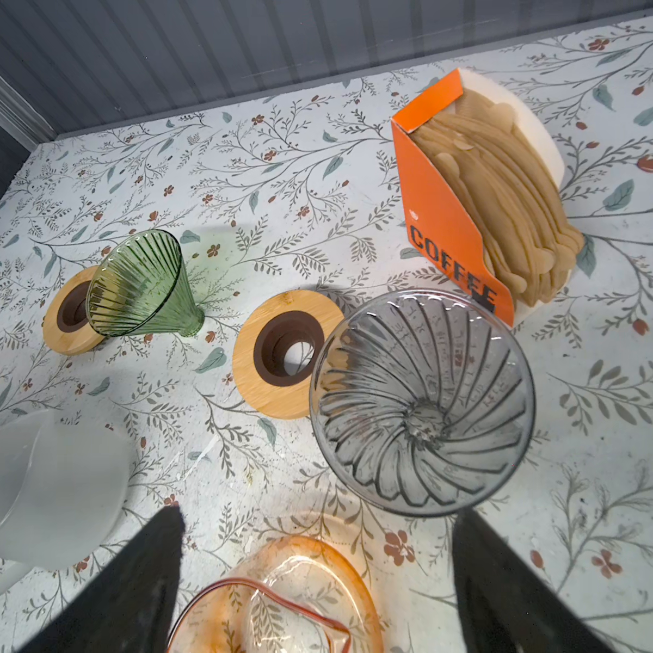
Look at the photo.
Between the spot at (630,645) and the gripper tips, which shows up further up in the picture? the gripper tips
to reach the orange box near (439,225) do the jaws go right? yes
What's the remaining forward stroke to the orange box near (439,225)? 190 mm
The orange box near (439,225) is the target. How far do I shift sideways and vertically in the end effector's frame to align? right 87 mm; up 28 mm
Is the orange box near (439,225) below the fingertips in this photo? no
